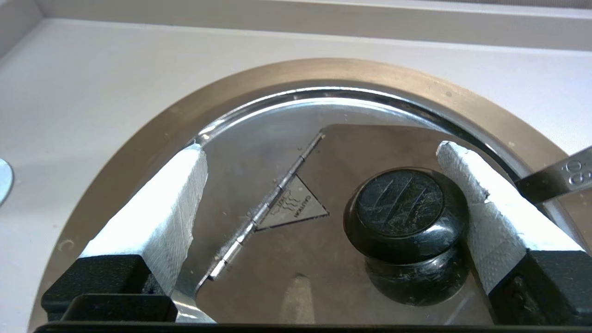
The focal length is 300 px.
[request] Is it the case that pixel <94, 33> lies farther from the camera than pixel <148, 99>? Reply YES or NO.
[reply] YES.
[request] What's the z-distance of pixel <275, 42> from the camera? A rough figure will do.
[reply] About 0.25m.
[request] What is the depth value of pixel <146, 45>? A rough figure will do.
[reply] Pixel <146, 45> sits about 0.24m away.
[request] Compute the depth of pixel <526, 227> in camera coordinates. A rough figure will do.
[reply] Pixel <526, 227> sits about 0.08m away.
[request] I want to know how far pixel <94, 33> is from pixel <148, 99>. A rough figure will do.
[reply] I'd say 0.10m.
